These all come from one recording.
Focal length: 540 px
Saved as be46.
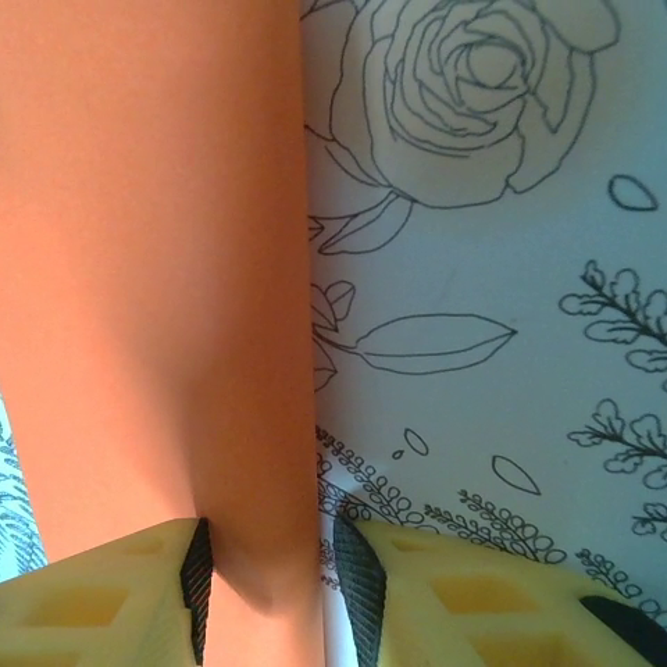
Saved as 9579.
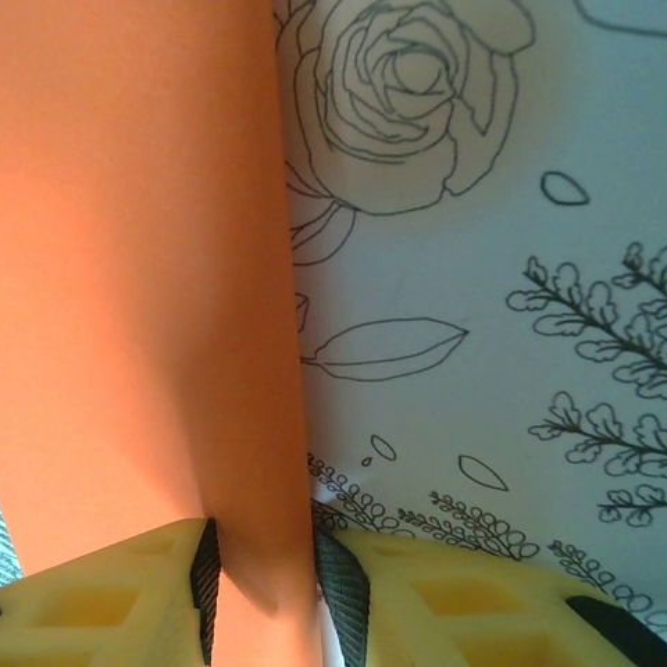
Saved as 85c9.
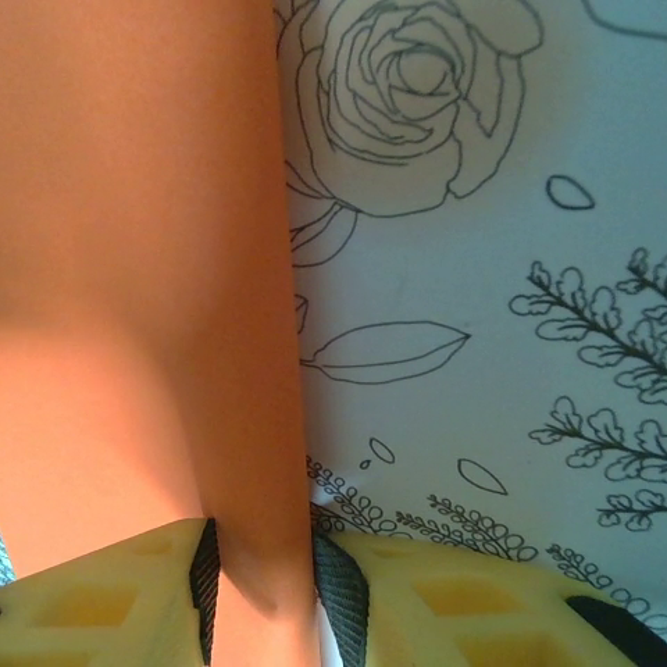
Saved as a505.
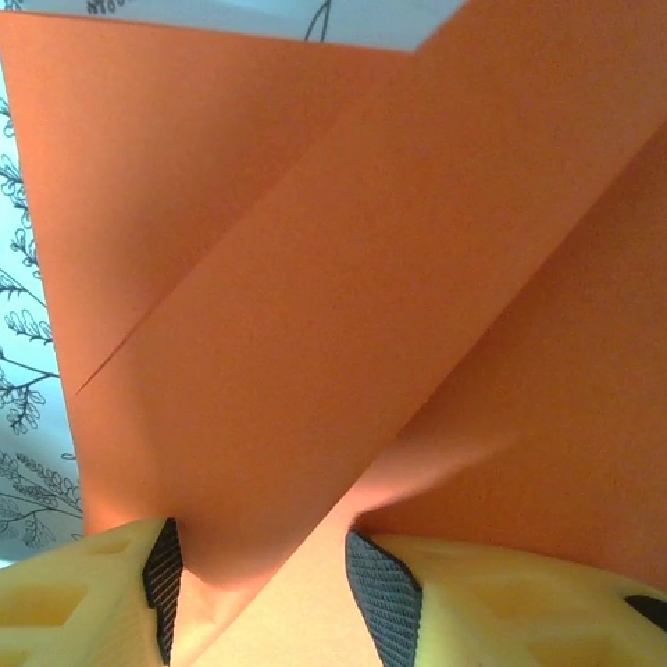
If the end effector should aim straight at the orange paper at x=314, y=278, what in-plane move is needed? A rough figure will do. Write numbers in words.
right: three millimetres, up: forty-nine millimetres
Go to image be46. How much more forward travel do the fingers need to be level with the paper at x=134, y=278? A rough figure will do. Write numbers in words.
nine millimetres
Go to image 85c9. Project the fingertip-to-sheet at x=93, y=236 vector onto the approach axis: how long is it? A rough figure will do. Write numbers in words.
eight millimetres
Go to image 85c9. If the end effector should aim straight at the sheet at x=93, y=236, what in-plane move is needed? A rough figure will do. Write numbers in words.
left: twenty-eight millimetres, up: fifty-one millimetres
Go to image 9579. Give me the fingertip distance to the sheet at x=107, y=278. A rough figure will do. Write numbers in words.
fifty-three millimetres
